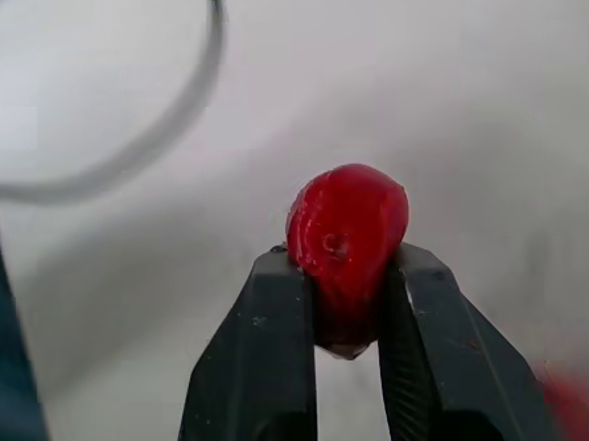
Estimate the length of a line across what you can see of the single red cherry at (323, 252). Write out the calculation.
Actual size ≈ 1.6 cm
Edges: (287, 243), (384, 269)
Size in the image = √((384 - 287)² + (269 - 243)²) = 100 px
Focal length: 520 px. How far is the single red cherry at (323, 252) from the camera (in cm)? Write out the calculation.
Depth = focal length × actual size / size in the image = 520 × 1.6 / 100 = 8.3 cm
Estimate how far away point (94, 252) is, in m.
0.301
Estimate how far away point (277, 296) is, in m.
0.072
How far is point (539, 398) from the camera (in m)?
0.061
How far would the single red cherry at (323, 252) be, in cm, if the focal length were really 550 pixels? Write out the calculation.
Depth = focal length × actual size / size in the image = 550 × 1.6 / 100 = 8.8 cm
